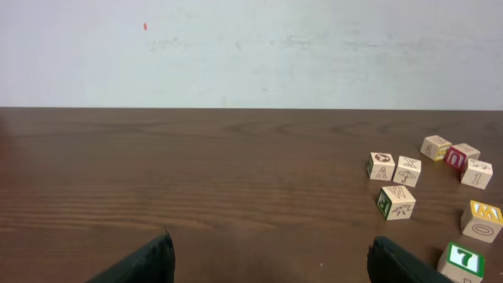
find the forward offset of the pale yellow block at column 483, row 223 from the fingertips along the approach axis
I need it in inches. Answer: 6.6 in
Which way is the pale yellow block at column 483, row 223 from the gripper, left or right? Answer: right
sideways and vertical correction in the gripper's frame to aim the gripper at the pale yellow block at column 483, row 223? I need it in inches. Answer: 9.3 in right; 5.2 in down
